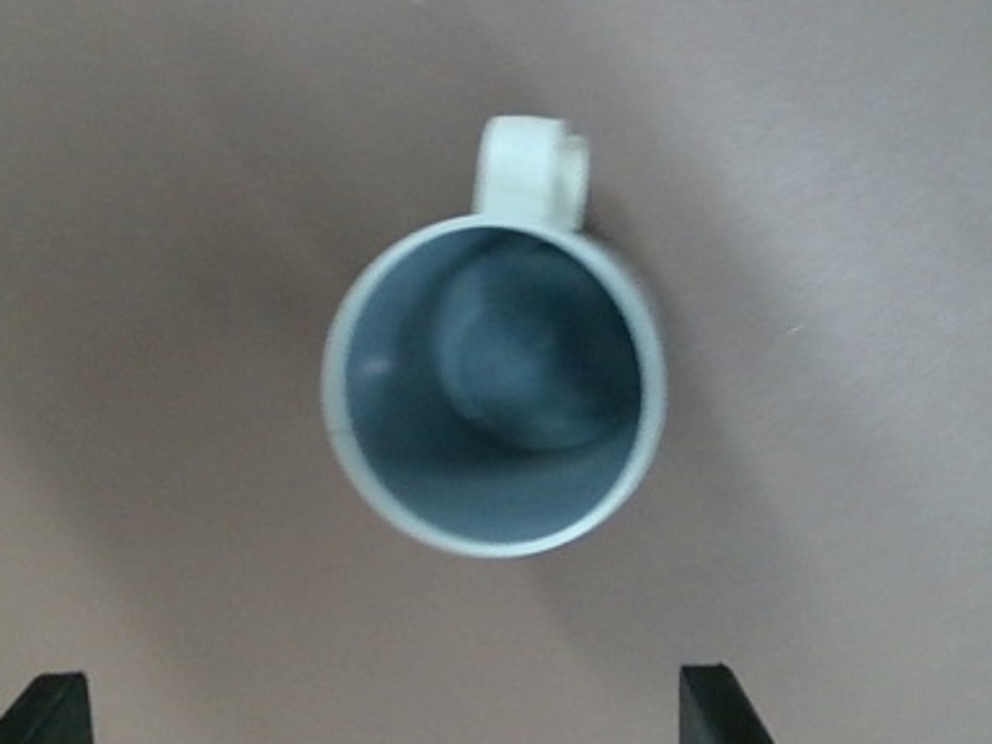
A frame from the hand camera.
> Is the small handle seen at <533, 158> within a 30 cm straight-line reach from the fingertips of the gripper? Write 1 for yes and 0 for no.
1
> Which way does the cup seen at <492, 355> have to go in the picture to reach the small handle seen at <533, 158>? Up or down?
Up
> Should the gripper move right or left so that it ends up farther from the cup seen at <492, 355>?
Left
